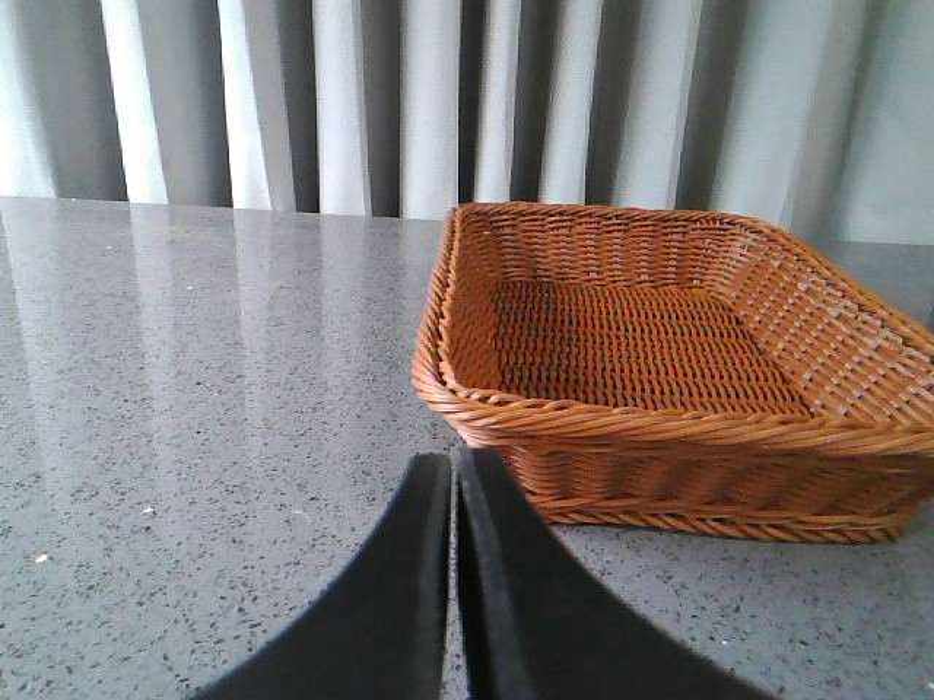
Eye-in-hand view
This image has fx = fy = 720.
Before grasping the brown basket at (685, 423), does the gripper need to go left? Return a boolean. False
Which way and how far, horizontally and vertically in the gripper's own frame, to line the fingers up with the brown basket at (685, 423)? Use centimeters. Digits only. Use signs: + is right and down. (8.1, 5.5)
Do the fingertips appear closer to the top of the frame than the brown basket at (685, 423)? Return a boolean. False
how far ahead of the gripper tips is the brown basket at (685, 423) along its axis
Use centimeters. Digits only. 13.4
